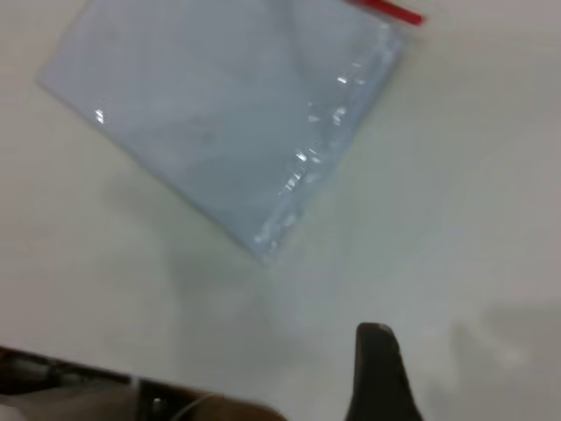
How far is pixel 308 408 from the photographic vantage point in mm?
423

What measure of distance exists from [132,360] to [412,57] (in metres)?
0.36

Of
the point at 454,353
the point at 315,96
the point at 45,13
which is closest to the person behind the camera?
the point at 454,353

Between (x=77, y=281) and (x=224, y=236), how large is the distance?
15.4 centimetres

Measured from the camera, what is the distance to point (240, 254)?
465mm

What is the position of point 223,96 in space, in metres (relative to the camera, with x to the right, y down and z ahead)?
(-0.048, -0.111, 0.499)

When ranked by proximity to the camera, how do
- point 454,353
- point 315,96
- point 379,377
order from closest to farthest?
point 379,377 < point 454,353 < point 315,96

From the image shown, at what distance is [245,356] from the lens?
446 millimetres

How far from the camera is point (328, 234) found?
445 millimetres

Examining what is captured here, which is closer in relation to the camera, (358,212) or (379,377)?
(379,377)

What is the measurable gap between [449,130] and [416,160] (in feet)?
0.11

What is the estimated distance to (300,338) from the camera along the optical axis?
0.43 m

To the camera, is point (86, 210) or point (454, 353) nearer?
point (454, 353)

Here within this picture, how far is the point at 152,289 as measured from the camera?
484 millimetres

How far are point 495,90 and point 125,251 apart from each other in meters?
0.35

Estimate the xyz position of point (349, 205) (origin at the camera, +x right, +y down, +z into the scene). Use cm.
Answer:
(6.1, -0.8, 44.4)

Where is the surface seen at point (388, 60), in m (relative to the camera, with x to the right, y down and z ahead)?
(0.097, -0.133, 0.458)

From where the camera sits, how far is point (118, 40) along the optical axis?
0.55 metres

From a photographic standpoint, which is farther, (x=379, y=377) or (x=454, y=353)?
(x=454, y=353)

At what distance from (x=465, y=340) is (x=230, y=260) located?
201 millimetres

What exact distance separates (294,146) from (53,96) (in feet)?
0.90

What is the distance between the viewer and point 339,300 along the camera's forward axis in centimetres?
43.1

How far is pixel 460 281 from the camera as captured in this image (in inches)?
16.01
